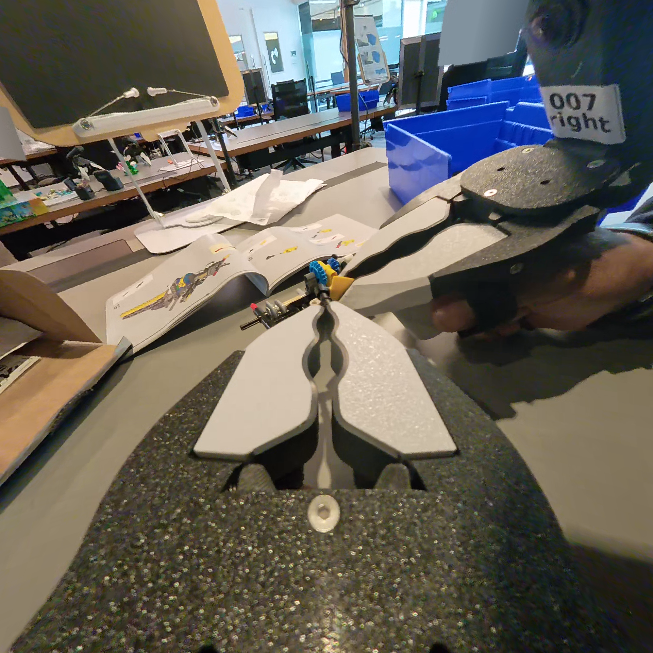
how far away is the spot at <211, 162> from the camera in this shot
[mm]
1574 millimetres

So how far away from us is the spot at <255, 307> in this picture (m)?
0.231 metres

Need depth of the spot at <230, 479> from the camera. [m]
0.059 metres

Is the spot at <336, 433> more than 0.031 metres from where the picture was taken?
yep

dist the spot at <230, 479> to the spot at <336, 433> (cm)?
2.8 centimetres

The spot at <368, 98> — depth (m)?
2.185 metres

